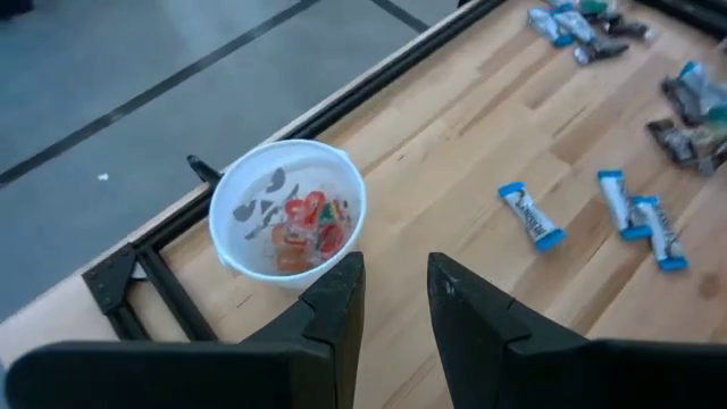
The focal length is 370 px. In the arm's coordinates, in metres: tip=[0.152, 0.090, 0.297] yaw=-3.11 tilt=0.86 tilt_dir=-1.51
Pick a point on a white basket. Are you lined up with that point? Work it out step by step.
White basket: pixel (287, 216)
Going straight down, the gripper lands at: (385, 372)
Error right in the image: about -0.108 m
Error up in the image: about 0.158 m
Image right, in the arm's axes = (cos(yaw), sin(yaw)) = (cos(-3.11), sin(-3.11)) = (-1.000, -0.032)
Image up, in the arm's axes = (-sin(yaw), cos(yaw)) = (0.032, -1.000)
Move = error right * image right + error up * image up = -0.108 * (-1.000, -0.032) + 0.158 * (0.032, -1.000) = (0.113, -0.155) m
New position = tip + move = (0.152, 0.090) + (0.113, -0.155) = (0.265, -0.065) m
Distance to move = sqrt(0.113^2 + (-0.155)^2) = 0.192 m
Lined up (within 0.02 m)? 0.192 >= 0.02, so no
